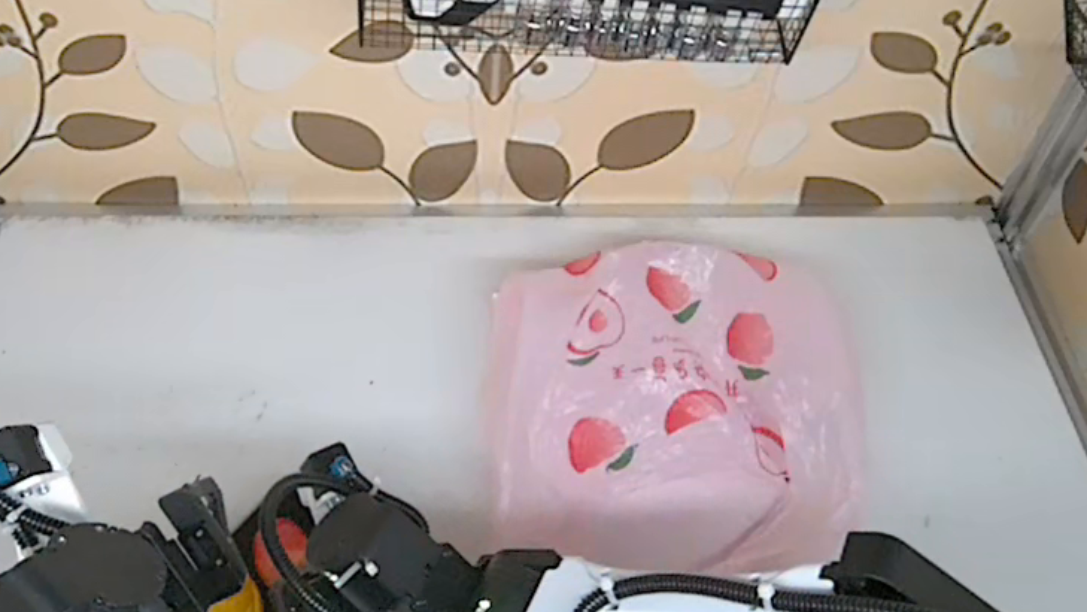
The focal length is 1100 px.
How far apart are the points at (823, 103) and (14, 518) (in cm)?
92.8
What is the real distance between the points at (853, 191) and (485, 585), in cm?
79.1
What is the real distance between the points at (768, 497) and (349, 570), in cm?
47.4
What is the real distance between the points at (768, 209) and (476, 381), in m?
0.430
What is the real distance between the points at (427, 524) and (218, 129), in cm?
58.2
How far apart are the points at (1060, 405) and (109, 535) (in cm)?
94.5
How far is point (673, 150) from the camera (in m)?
1.210
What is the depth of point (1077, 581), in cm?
95.0
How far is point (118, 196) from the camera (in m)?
1.256
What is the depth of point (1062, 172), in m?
1.191
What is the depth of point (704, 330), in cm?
102.1
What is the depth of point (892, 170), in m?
1.220
